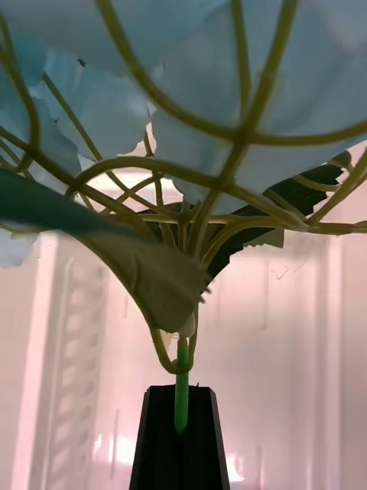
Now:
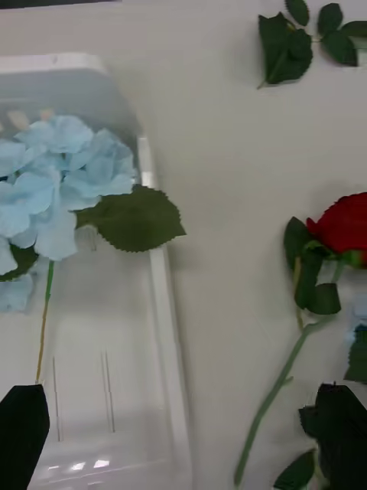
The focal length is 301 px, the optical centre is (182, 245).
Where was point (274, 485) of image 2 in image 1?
out of view
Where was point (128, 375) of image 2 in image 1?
[272, 456]
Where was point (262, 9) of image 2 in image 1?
out of view
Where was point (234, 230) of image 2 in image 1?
out of view
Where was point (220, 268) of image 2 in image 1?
out of view
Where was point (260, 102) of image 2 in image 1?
out of view
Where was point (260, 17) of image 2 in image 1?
out of view
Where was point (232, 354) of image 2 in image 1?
out of view
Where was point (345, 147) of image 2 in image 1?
out of view
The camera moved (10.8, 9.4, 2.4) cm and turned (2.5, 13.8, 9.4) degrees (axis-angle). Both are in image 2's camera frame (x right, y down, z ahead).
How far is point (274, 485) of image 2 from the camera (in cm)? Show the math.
In image 1: out of view, so can't triangulate
Depth ≈ 27.4 cm
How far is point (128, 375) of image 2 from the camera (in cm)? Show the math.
In image 1: (272, 456)
Lens distortion: small
Without the rotation = (272, 456) rotated by (-2.5, -13.8, -9.4) degrees = (232, 452)
Shift in x = 232 - 128 = 104 px
Pixels from centre = 232 - 182 = 50 px
Depth = (focal length * move right - pixels from centre * move ahead) / shift = (301 * 10.8 - 50 * 2.4) / 104 = (3250.8 - 120) / 104 = 3130.8 / 104 = 30.1 cm
